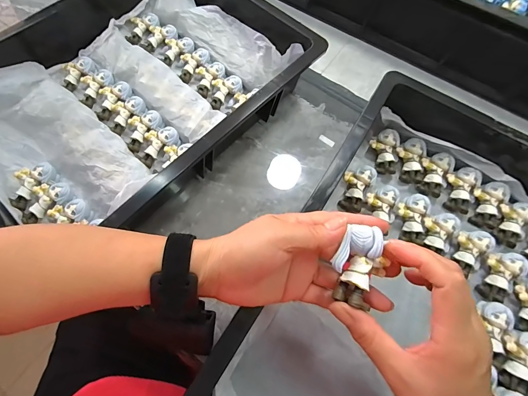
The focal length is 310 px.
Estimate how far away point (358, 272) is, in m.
0.228
